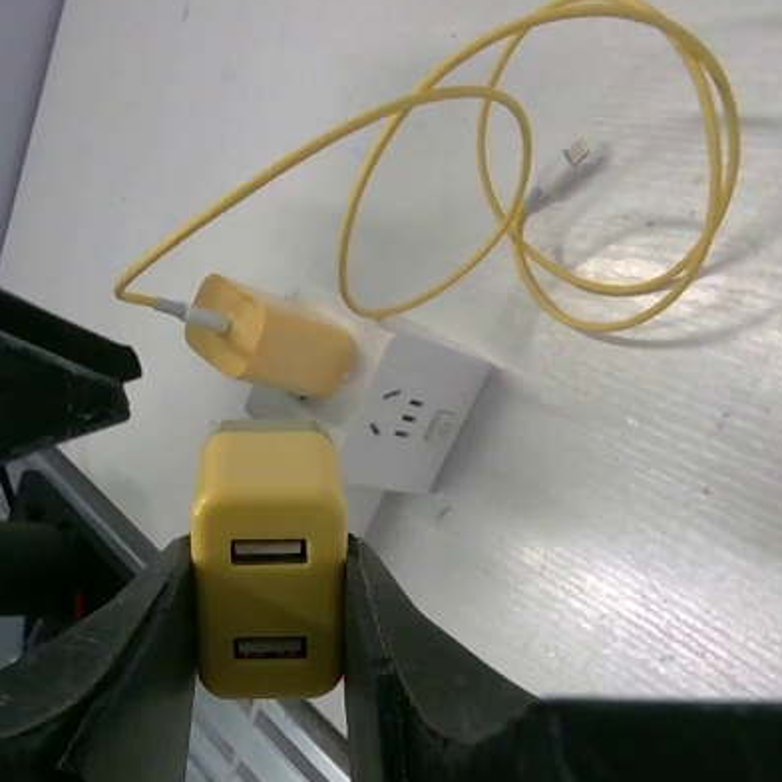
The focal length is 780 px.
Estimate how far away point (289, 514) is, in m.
0.13
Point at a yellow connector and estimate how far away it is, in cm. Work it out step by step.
Location: (269, 512)
Endpoints: (194, 560), (345, 560)
Size in the image = 345 - 194 = 151 px
True size ≈ 2.4 cm
Distance = focal length × true size / size in the image = 780 × 2.4 / 151 = 12.4 cm
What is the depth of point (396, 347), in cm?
26.7
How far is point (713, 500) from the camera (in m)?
0.24
